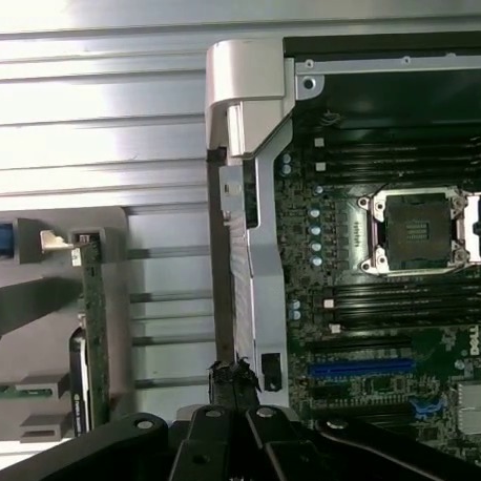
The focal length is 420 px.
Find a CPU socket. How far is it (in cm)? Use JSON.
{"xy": [416, 228], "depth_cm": 35.8}
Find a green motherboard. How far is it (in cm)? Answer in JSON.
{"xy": [432, 354], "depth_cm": 36.4}
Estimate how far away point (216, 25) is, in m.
0.37
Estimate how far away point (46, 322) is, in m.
0.37
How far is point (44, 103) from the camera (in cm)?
36.9
